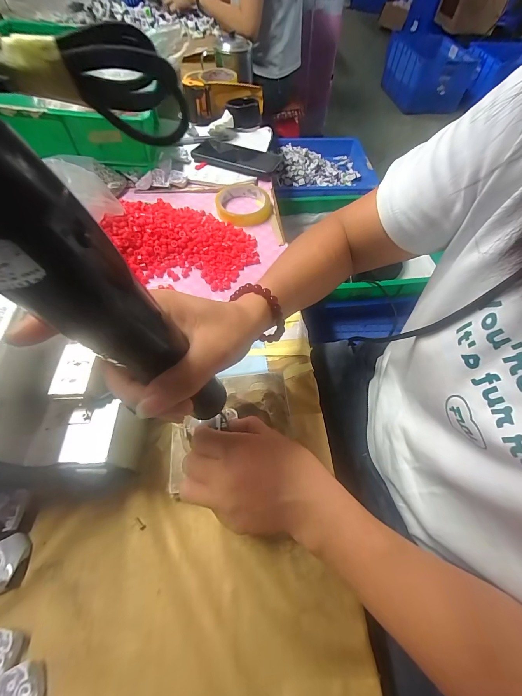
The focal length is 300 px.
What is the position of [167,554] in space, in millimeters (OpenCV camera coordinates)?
(-78, 173, 278)

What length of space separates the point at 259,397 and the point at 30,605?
24.0 cm

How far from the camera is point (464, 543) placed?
0.818 feet

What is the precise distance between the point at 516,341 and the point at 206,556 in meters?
0.30

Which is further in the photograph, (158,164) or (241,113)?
(241,113)

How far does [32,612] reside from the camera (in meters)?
0.27

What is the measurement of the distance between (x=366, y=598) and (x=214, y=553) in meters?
0.13

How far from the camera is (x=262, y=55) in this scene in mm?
1132

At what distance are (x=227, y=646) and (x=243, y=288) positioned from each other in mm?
275

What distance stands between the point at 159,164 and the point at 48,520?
0.55 meters

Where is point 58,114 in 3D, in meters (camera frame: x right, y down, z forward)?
(-0.304, -0.360, 0.439)

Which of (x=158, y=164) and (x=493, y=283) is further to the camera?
(x=158, y=164)

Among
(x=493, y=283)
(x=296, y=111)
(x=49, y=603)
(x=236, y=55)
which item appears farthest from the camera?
(x=296, y=111)

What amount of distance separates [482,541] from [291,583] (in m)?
0.16

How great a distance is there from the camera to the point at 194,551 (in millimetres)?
279

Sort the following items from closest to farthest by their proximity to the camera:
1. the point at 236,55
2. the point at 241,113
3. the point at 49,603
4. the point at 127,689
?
the point at 127,689
the point at 49,603
the point at 241,113
the point at 236,55

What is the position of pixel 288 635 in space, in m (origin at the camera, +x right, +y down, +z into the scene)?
(0.024, 0.218, 0.250)

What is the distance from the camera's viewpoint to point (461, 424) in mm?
222

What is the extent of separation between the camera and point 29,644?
0.842ft

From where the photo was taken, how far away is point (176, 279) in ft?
1.38

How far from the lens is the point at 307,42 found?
148.4cm

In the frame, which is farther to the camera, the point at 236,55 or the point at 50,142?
the point at 236,55

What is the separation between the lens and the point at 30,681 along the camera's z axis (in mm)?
238
